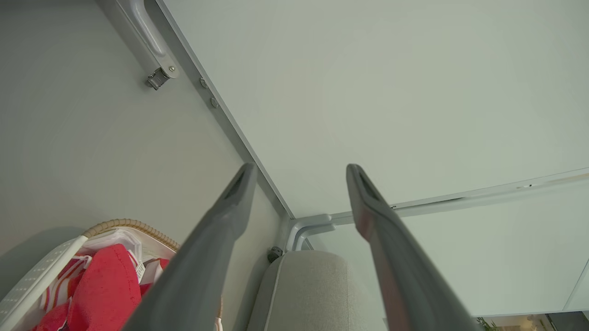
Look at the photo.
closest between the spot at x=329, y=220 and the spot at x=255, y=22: The spot at x=255, y=22
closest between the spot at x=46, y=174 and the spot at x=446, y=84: The spot at x=46, y=174
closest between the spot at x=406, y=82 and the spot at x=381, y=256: The spot at x=381, y=256
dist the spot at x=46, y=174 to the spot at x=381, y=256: 52.3 centimetres
